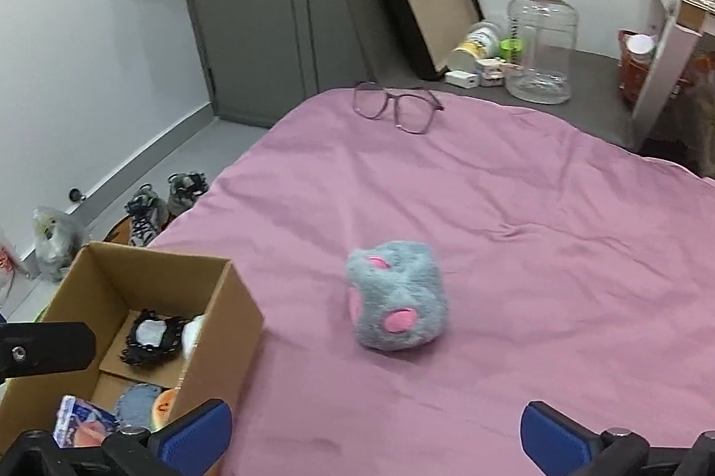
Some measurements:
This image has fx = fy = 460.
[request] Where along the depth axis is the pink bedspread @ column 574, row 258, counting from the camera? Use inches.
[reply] The depth is 16.0 inches.
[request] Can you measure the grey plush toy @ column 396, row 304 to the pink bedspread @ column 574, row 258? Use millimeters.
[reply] I get 201 millimeters.
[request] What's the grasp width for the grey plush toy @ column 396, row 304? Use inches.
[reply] My estimate is 2.8 inches.
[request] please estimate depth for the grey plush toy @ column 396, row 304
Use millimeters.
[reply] Roughly 320 millimeters from the viewpoint.
